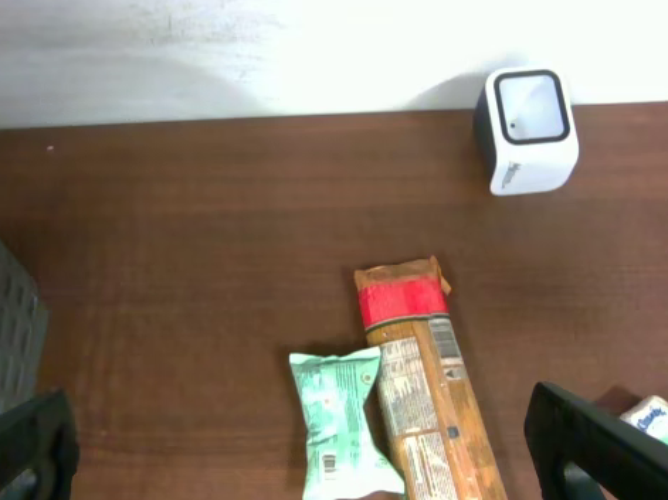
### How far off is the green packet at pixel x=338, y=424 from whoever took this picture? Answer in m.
0.399

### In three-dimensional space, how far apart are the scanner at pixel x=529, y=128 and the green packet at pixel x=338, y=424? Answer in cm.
37.2

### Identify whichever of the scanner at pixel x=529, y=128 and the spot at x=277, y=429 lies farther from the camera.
scanner at pixel x=529, y=128

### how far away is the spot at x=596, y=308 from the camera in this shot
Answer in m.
0.491

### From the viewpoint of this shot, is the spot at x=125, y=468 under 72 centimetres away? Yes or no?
yes

